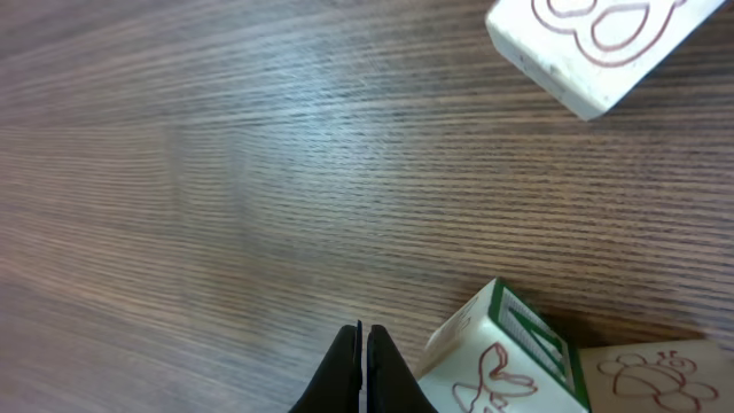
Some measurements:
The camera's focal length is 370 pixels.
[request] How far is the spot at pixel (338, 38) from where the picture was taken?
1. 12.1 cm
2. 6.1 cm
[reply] 1. 12.1 cm
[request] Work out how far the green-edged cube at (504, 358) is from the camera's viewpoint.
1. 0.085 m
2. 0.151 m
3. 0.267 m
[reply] 1. 0.085 m
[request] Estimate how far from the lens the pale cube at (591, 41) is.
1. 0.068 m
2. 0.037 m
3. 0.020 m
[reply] 1. 0.068 m
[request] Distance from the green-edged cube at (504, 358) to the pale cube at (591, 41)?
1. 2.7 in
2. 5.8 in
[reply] 1. 2.7 in
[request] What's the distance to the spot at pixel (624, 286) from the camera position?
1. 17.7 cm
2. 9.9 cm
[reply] 2. 9.9 cm
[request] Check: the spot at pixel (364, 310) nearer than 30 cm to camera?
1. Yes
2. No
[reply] 1. Yes
